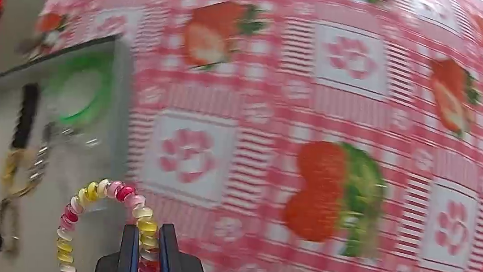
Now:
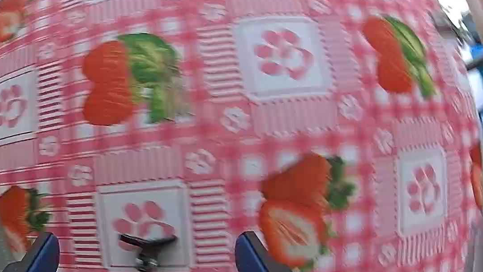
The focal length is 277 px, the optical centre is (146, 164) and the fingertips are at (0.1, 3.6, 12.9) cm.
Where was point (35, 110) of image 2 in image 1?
[223, 178]
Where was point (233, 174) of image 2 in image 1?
out of view
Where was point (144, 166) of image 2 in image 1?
out of view
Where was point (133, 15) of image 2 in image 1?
[361, 126]
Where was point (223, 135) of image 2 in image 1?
out of view
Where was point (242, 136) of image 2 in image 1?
out of view
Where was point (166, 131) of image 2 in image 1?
[350, 266]
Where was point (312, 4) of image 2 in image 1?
[482, 182]
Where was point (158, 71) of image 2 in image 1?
[366, 203]
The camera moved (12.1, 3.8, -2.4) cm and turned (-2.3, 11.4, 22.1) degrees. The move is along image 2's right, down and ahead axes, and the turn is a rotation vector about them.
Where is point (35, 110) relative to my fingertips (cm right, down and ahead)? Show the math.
Match in image 1: (223, 178)
Lens distortion: too large to triangulate
Depth by eye ≈ 24.2 cm
Right of the camera ≈ -10.5 cm
Down from the camera ≈ -5.1 cm
From the fingertips = (right, down, depth) - fingertips = (-10.5, -5.1, 24.2) - (0.1, 3.6, 12.9) = (-10.6, -8.7, 11.3) cm
Between the fingers? no
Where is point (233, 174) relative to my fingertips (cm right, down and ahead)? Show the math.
Match in image 1: out of view, so can't triangulate
Depth by eye ≈ 19.5 cm
Right of the camera ≈ 6.4 cm
Down from the camera ≈ 0.8 cm
From the fingertips = (right, down, depth) - fingertips = (6.4, 0.8, 19.5) - (0.1, 3.6, 12.9) = (6.3, -2.8, 6.6) cm
Between the fingers? no
